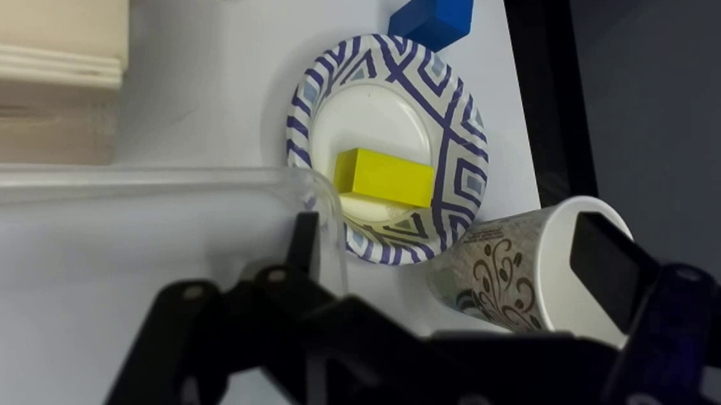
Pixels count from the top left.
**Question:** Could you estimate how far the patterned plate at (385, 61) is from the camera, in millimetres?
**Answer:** Approximately 318 mm.

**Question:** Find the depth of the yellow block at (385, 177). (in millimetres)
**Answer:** It's 299 mm away.

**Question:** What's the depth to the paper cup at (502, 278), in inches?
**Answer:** Roughly 10 in from the viewpoint.

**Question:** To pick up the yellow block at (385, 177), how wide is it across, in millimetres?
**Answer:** 28 mm

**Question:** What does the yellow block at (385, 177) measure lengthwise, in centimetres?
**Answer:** Around 7 cm, longest side.

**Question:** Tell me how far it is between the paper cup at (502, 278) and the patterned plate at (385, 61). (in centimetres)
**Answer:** I get 16 cm.

